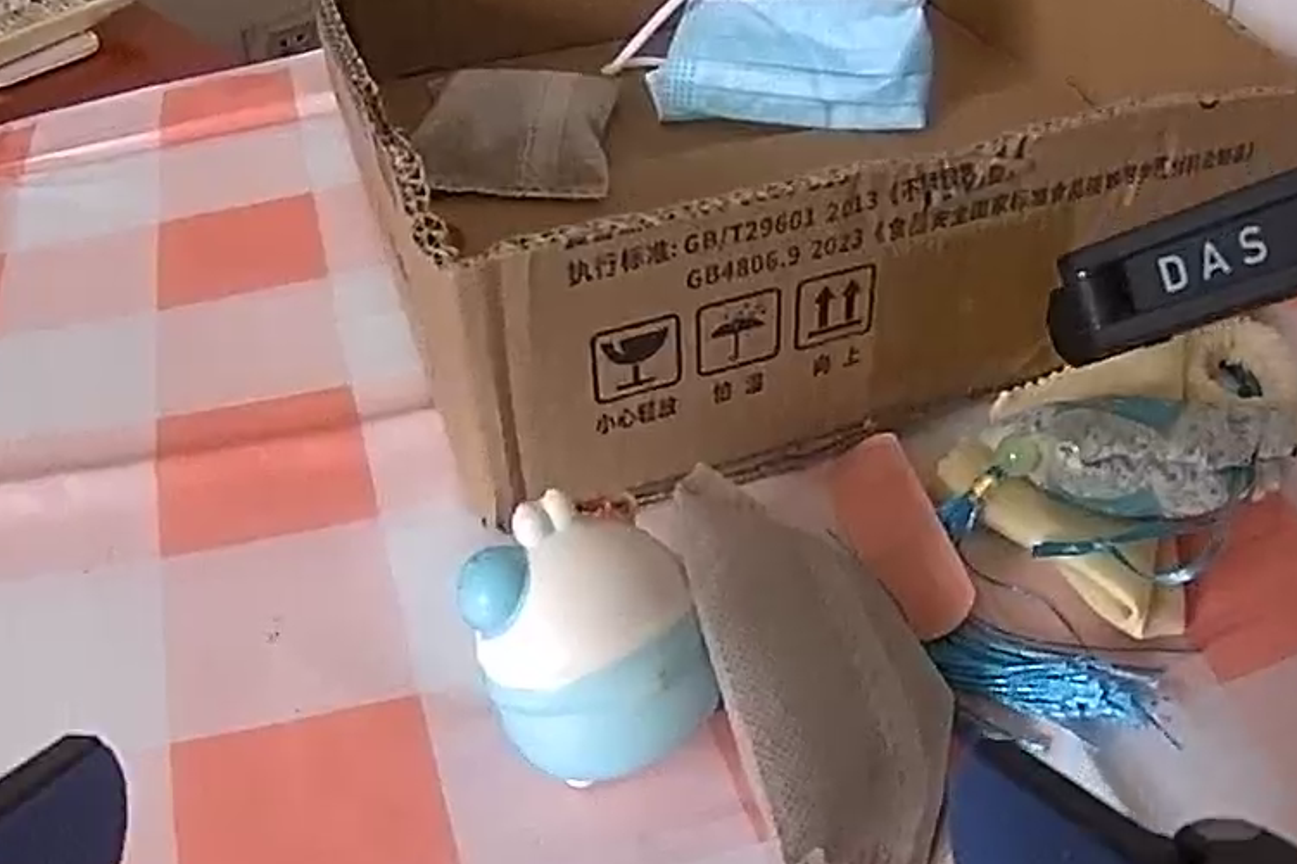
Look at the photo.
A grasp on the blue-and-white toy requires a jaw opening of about 4.0 cm.
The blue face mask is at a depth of 40.4 cm.
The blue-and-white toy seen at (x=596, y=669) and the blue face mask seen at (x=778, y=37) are 26.0 cm apart.
